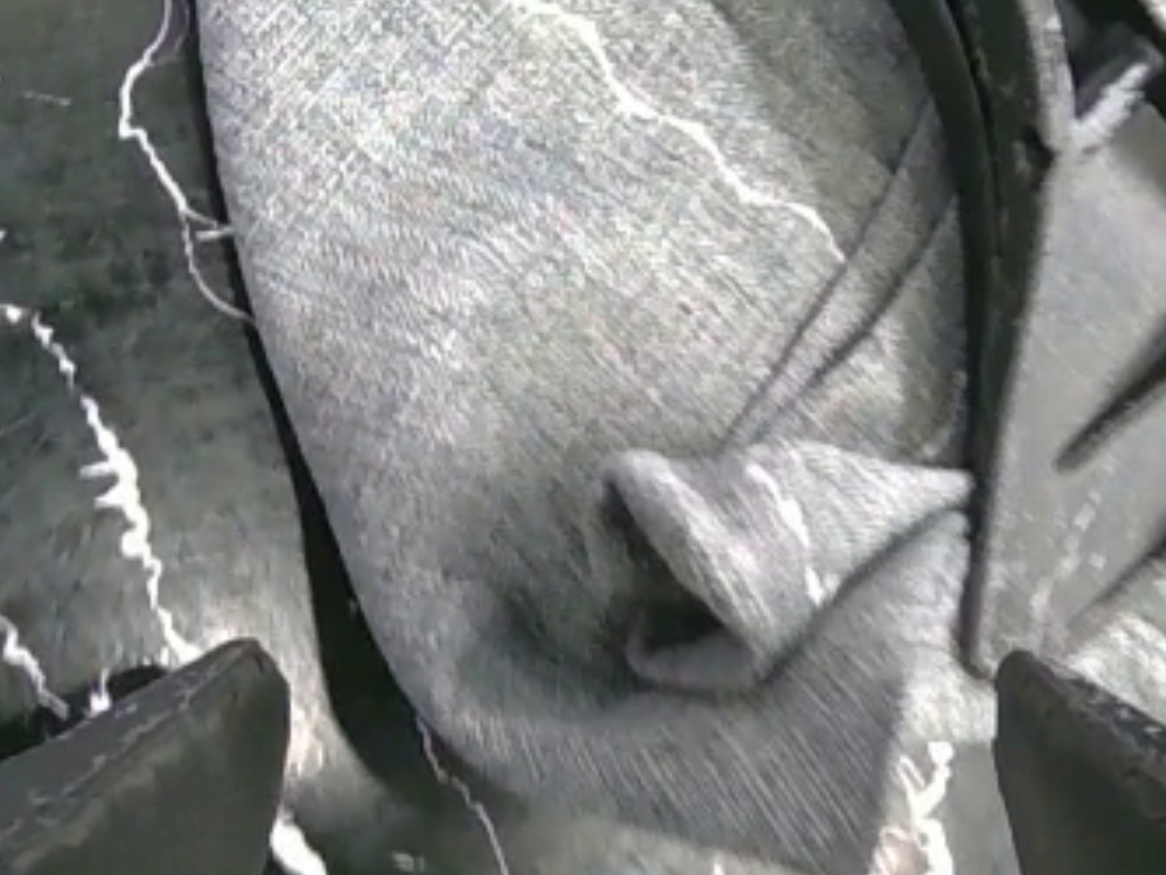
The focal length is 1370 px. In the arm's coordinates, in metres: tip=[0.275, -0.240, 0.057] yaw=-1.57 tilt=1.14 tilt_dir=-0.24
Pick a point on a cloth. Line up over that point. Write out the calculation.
Cloth: pixel (579, 155)
Spot straight below the gripper: (533, 703)
Error right in the picture: about 0.007 m
Error up in the picture: about 0.080 m
Picture right, in the arm's axes = (cos(yaw), sin(yaw)) = (cos(-1.57), sin(-1.57)) = (0.001, -1.000)
Picture up, in the arm's axes = (-sin(yaw), cos(yaw)) = (1.000, 0.001)
Move = error right * picture right + error up * picture up = 0.007 * (0.001, -1.000) + 0.080 * (1.000, 0.001) = (0.080, -0.007) m
New position = tip + move = (0.275, -0.240) + (0.080, -0.007) = (0.355, -0.247) m
Length of the move = sqrt(0.080^2 + (-0.007)^2) = 0.080 m
Lined up to begin with (within 0.02 m)? 0.080 >= 0.02, so no
